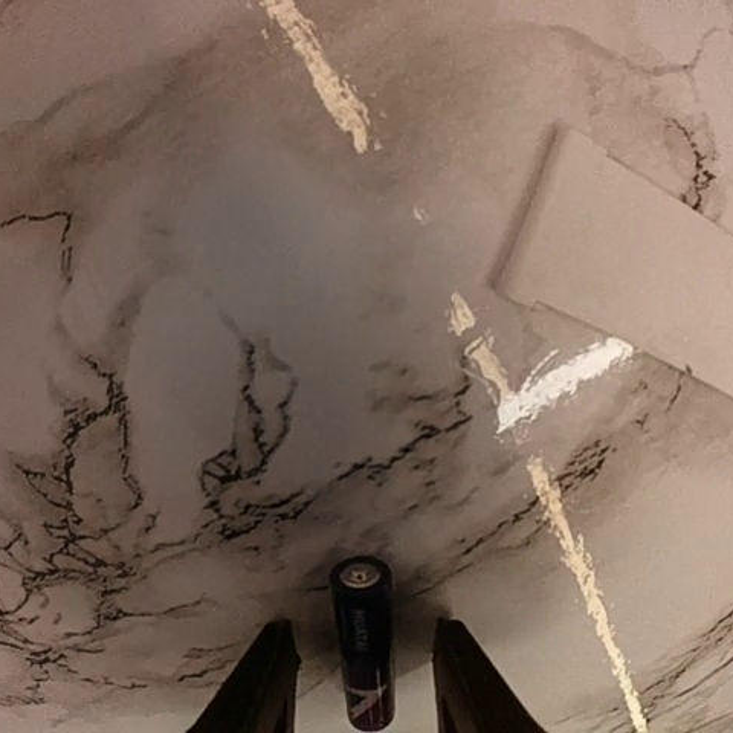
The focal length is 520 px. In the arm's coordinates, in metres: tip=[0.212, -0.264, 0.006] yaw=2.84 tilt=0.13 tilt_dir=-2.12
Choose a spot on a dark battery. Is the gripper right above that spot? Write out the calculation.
Dark battery: at (361, 584)
Spot straight below the gripper: (364, 645)
Error right in the image ≈ -0.001 m
Error up in the image ≈ 0.022 m
Image right, in the arm's axes = (cos(yaw), sin(yaw)) = (cos(2.84), sin(2.84)) = (-0.955, 0.297)
Image up, in the arm's axes = (-sin(yaw), cos(yaw)) = (-0.297, -0.955)
Move = error right · image right + error up · image up = -0.001 · (-0.955, 0.297) + 0.022 · (-0.297, -0.955) = (-0.006, -0.021) m
New position = tip + move = (0.212, -0.264) + (-0.006, -0.021) = (0.206, -0.285) m
Distance to move = √((-0.006)² + (-0.021)²) = 0.022 m
Lined up (within 0.02 m)? 0.022 ≥ 0.02, so no
